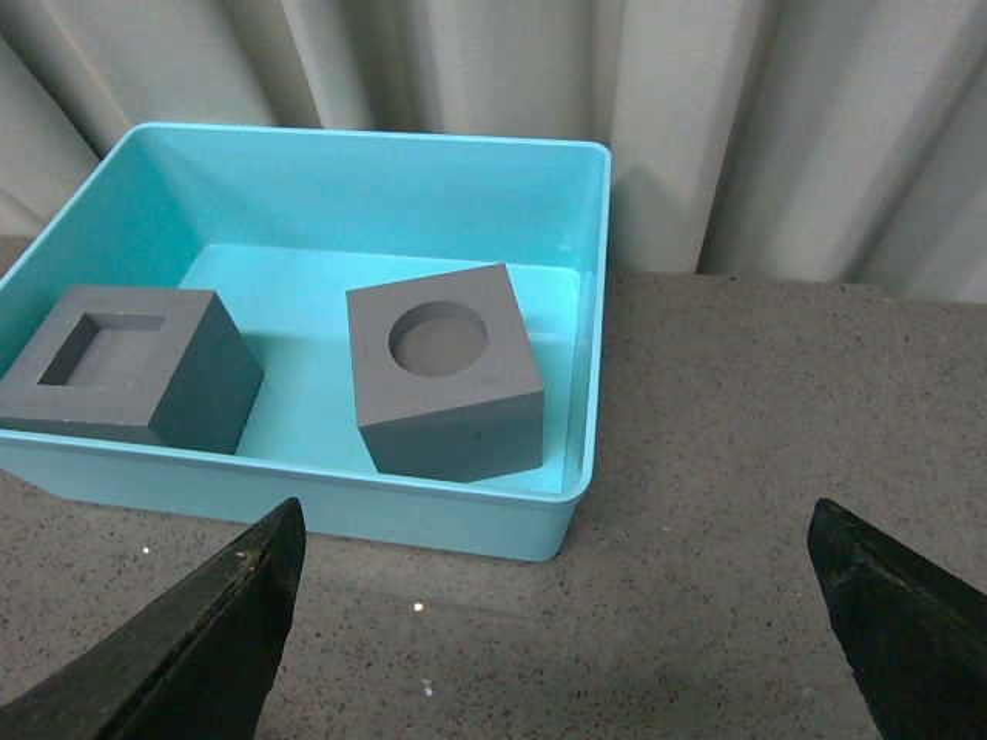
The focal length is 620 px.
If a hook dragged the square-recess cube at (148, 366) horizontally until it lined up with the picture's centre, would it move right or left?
right
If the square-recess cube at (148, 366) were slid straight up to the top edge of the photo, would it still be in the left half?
yes
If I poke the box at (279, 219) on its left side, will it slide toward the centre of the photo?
yes
